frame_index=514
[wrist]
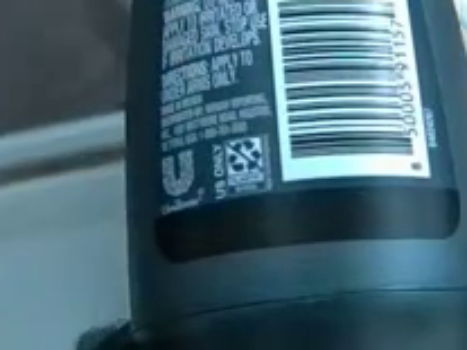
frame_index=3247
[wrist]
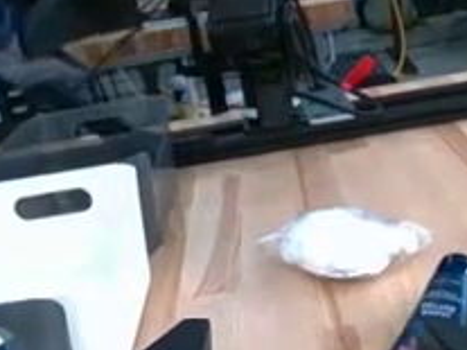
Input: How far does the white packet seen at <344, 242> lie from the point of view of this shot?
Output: 49.5 cm
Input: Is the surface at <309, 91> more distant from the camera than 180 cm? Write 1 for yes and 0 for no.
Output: 0
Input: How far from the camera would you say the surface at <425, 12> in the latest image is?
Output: 409.8 cm
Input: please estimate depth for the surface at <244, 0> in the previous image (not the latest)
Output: 8.2 cm
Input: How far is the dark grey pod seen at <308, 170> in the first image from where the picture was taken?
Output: 7.6 cm
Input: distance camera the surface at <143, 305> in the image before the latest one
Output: 8.3 cm
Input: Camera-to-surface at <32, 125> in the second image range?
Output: 70.7 cm
